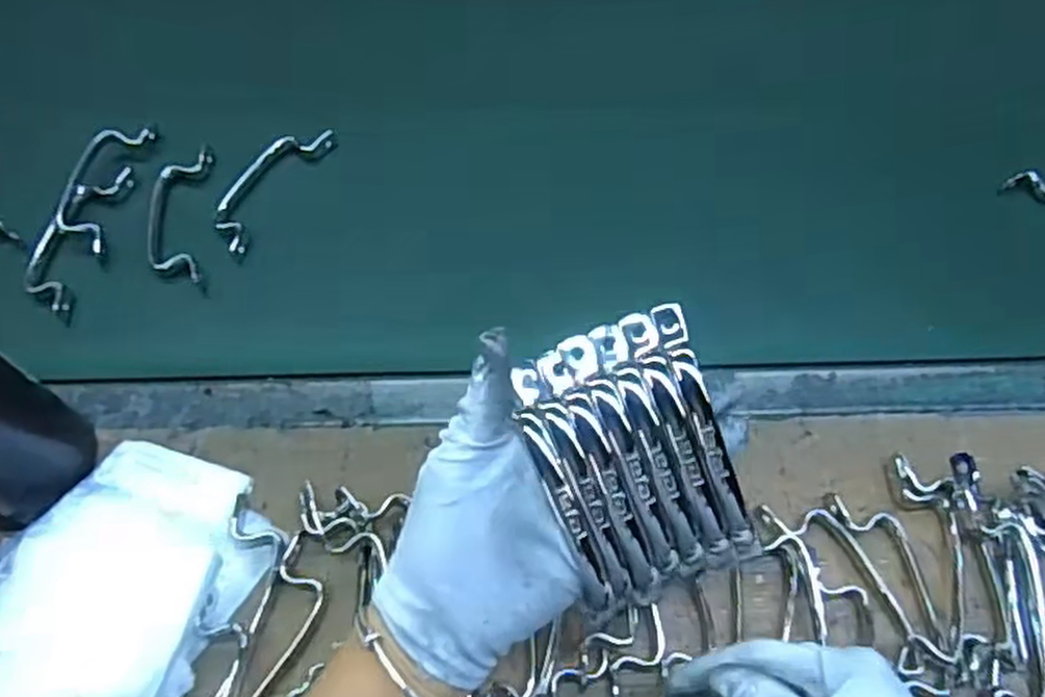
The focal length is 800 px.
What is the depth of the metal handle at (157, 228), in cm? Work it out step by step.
Opposite edges: (208, 146), (196, 288)
Physical size ≈ 10.6 cm
Size in the image = √((208 - 196)² + (288 - 146)²) = 143 px
Depth = focal length · physical size / size in the image = 800 · 10.6 / 143 = 59.3 cm
